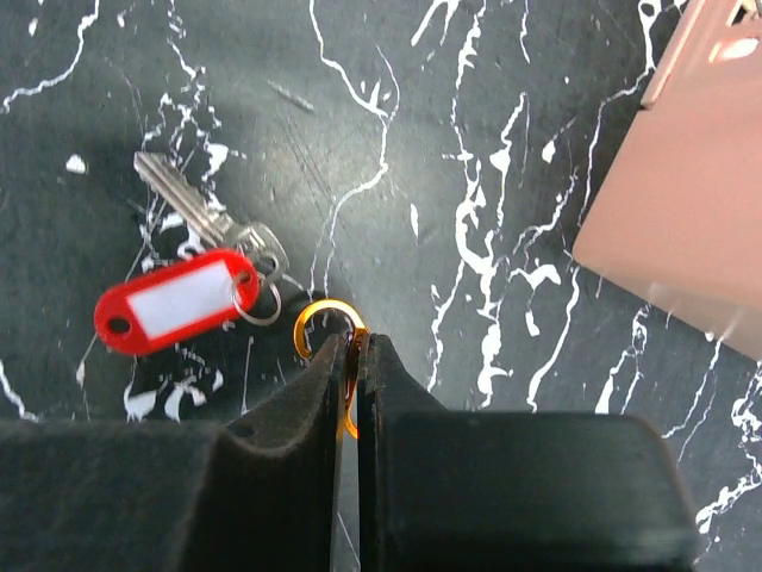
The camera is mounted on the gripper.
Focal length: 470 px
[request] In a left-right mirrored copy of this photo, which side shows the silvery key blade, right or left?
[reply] Right.
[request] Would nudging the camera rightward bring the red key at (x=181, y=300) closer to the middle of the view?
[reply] No.
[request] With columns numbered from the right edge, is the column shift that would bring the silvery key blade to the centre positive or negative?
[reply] Negative.
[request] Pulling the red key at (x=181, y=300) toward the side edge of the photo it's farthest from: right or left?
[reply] Right.
